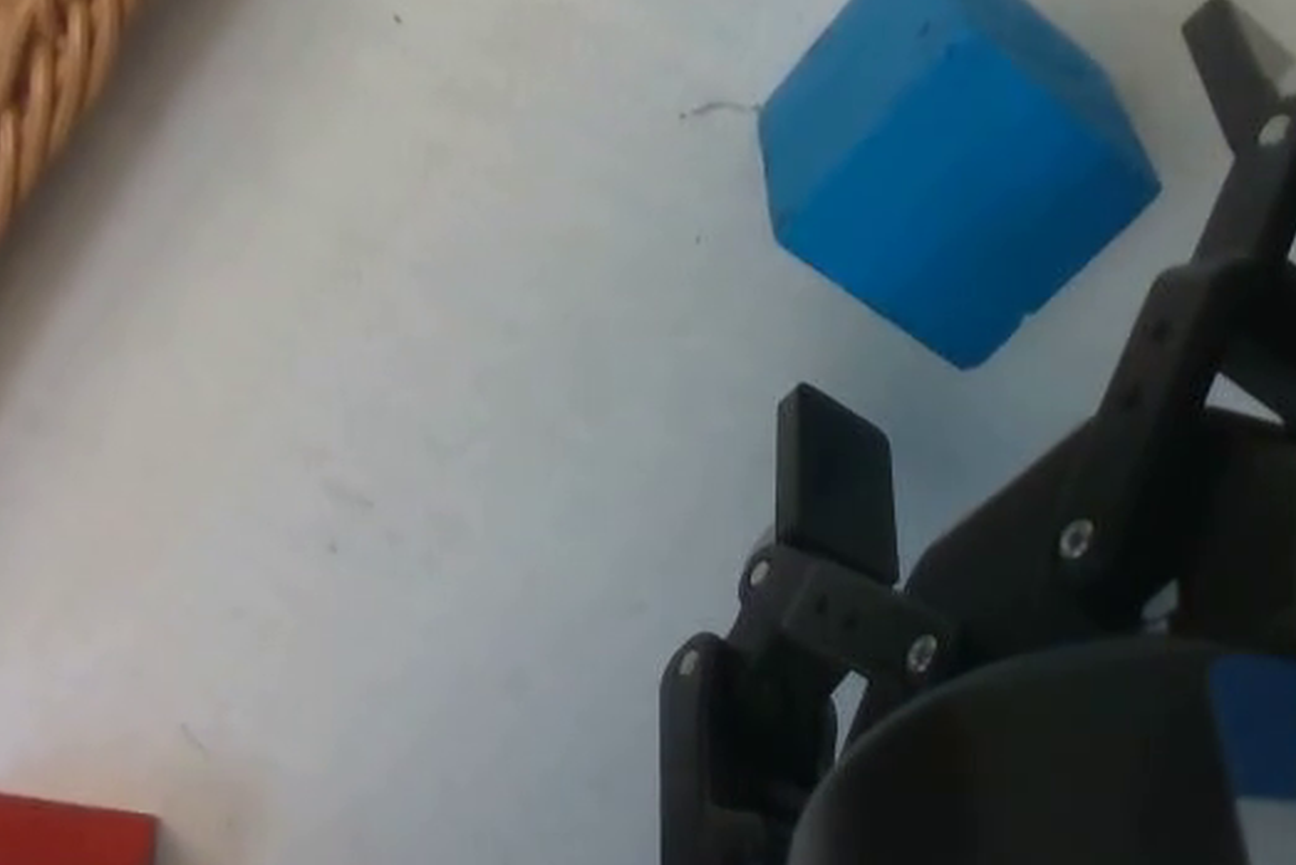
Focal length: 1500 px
<question>How about the blue block, does it exceed 0.03 m across? Answer yes or no.</question>
<answer>yes</answer>
<question>From where this photo was taken, how far away is the wicker basket, in meters?</question>
<answer>0.217 m</answer>
<question>I'd like the distance from the camera to the blue block. [meters]</question>
<answer>0.253 m</answer>
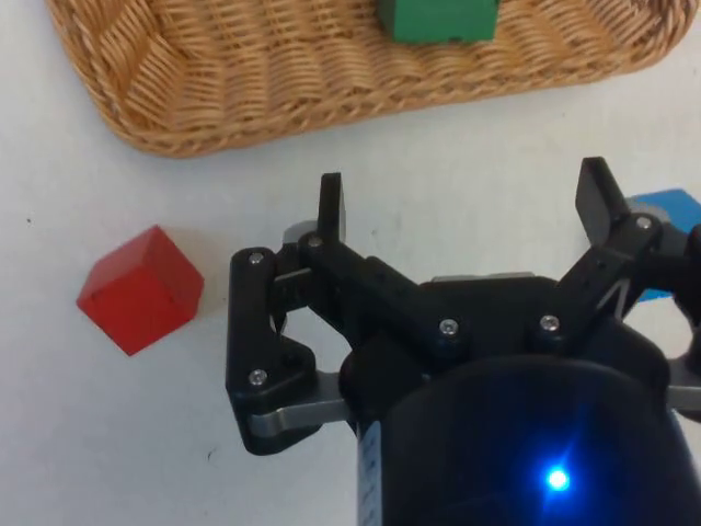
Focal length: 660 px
<question>How about the red block @ 140,289, does it exceed 0.05 m across? Answer yes or no.</question>
<answer>yes</answer>
<question>From where this photo was taken, how far away is the red block @ 140,289, in meters?</question>
<answer>0.387 m</answer>
<question>I'd like the distance from the camera to the blue block @ 681,208. [meters]</question>
<answer>0.414 m</answer>
